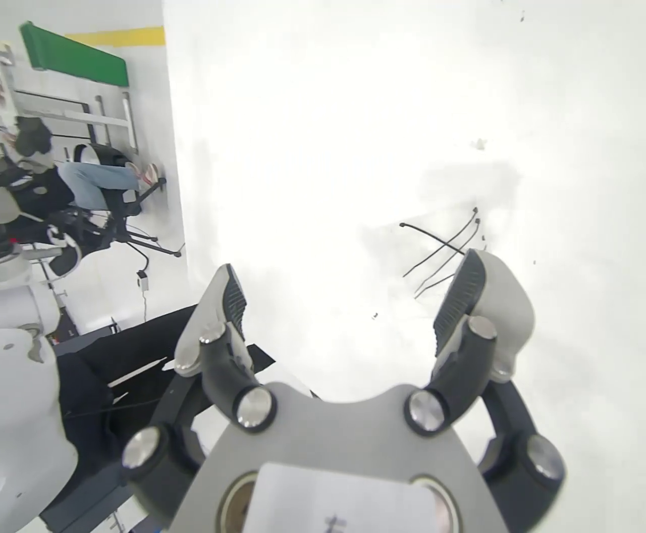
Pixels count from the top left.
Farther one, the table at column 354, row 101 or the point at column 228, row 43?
The point at column 228, row 43
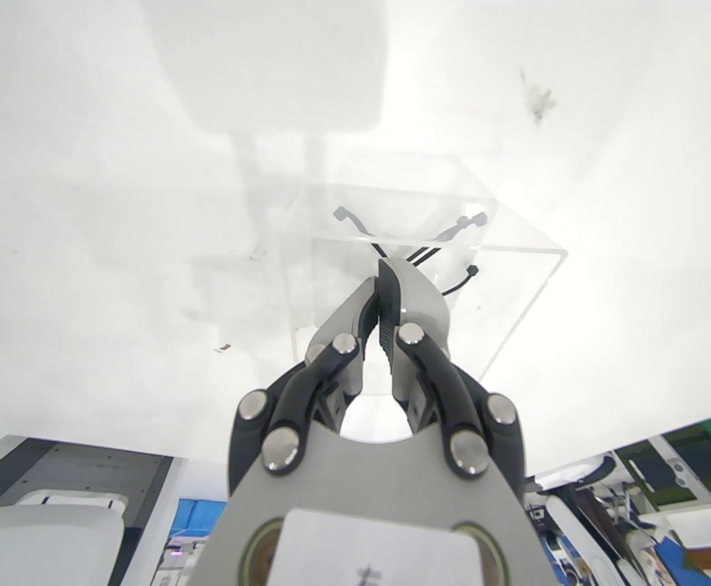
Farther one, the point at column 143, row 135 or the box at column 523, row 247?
The box at column 523, row 247
